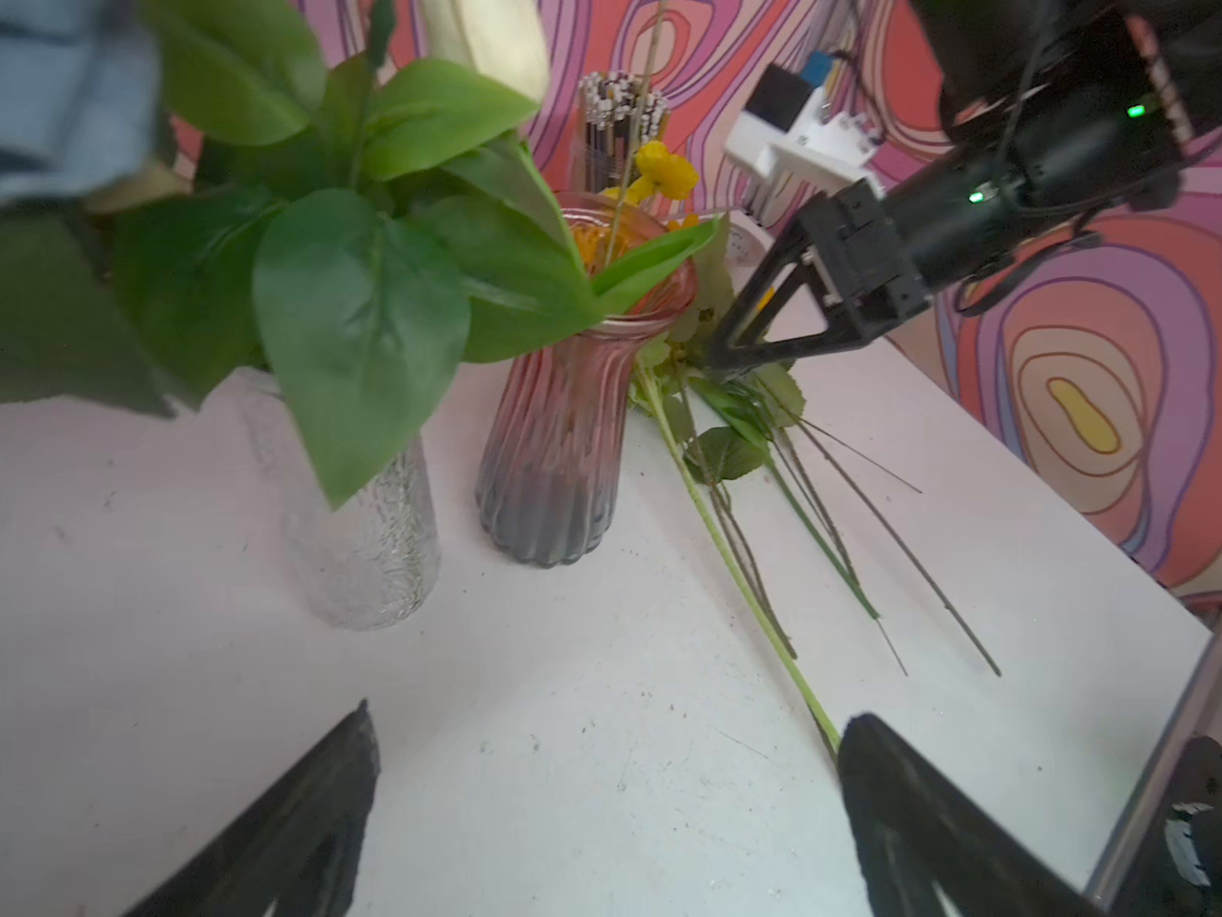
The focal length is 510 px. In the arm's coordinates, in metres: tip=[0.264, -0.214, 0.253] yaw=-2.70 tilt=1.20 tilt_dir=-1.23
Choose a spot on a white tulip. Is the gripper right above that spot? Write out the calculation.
White tulip: at (488, 36)
Where the gripper would land: (498, 865)
Offset right in the picture ≈ -0.046 m
Offset up in the picture ≈ 0.132 m
Picture right, in the arm's axes = (cos(yaw), sin(yaw)) = (cos(-2.70), sin(-2.70)) = (-0.904, -0.427)
Picture up, in the arm's axes = (-sin(yaw), cos(yaw)) = (0.427, -0.904)
Move = offset right × picture right + offset up × picture up = -0.046 × (-0.904, -0.427) + 0.132 × (0.427, -0.904) = (0.098, -0.100) m
New position = tip + move = (0.264, -0.214) + (0.098, -0.100) = (0.362, -0.314) m
Length of the move = √(0.098² + (-0.100)²) = 0.140 m
Lined up (within 0.02 m)? 0.140 ≥ 0.02, so no
